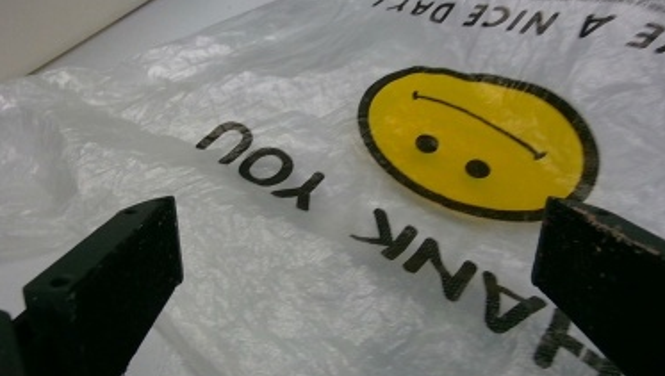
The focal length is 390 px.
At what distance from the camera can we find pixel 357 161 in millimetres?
204

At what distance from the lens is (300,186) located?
0.642ft

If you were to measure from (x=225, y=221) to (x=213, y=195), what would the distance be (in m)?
0.018

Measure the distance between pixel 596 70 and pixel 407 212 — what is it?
0.525 ft

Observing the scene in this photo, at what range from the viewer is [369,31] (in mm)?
276

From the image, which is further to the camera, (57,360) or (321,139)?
(321,139)

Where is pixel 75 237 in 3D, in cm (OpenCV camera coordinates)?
(-12.6, 2.5, 18.5)

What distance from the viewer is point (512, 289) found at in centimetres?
16.0

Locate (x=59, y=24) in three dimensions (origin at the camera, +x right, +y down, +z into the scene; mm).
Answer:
(-193, -116, 262)

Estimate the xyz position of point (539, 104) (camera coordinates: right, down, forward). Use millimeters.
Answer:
(117, -48, 224)

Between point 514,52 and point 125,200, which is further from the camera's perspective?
point 514,52

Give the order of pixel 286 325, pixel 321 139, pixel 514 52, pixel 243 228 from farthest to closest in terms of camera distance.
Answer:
pixel 514 52 > pixel 321 139 > pixel 243 228 > pixel 286 325

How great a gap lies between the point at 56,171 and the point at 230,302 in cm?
13.7

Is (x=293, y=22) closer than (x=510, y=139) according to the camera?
No

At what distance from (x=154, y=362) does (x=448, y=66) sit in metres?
0.226

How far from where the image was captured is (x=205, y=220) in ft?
0.613

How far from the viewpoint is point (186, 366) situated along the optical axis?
14.7 centimetres

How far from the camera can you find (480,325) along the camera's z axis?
0.152 m

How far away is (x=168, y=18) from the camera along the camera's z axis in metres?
0.306

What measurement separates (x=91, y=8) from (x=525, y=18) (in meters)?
0.313

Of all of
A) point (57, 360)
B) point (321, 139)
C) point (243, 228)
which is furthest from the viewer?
point (321, 139)

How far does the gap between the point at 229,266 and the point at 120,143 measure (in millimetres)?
113

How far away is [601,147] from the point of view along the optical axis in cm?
20.3
